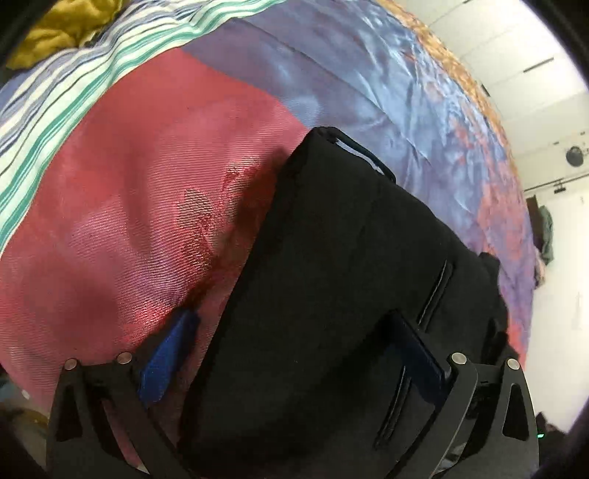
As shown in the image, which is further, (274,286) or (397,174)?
(397,174)

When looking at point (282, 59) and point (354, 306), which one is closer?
point (354, 306)

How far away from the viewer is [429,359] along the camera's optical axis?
6.2 centimetres

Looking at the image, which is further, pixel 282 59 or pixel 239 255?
pixel 282 59

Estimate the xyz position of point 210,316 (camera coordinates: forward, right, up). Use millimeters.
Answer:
(91, -35, -32)

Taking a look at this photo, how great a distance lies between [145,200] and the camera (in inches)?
3.28

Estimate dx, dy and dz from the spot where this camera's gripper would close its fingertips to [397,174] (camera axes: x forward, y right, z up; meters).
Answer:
(0.037, 0.089, 0.092)

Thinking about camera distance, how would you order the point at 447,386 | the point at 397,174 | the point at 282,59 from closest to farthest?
the point at 447,386, the point at 282,59, the point at 397,174

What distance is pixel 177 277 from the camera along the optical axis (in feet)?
0.283

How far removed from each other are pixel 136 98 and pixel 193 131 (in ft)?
0.149

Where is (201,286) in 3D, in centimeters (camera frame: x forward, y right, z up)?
(9.1, -3.8, -1.9)

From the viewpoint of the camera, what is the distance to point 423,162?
0.195m

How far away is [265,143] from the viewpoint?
0.368 ft

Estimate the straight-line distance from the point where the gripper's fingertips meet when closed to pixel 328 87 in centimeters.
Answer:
15.6

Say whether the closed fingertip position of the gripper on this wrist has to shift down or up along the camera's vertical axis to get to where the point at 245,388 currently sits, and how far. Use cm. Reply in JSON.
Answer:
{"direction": "down", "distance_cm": 2.2}

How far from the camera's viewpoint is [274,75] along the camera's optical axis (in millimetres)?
123

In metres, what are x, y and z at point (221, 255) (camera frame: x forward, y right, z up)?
(0.096, -0.030, -0.005)

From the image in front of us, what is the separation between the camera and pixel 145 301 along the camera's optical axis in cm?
7.8

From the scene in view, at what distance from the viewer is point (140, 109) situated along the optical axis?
85 mm

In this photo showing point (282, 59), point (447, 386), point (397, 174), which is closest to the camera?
point (447, 386)

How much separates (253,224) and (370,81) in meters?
0.196

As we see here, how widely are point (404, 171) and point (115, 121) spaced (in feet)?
0.695

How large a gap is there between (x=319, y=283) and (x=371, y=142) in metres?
0.126

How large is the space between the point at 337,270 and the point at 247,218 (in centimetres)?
4.7

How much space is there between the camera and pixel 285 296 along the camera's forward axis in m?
0.085

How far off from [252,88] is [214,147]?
5.2 centimetres

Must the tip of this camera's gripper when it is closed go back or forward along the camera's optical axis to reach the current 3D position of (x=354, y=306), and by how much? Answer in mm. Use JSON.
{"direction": "back", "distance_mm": 38}
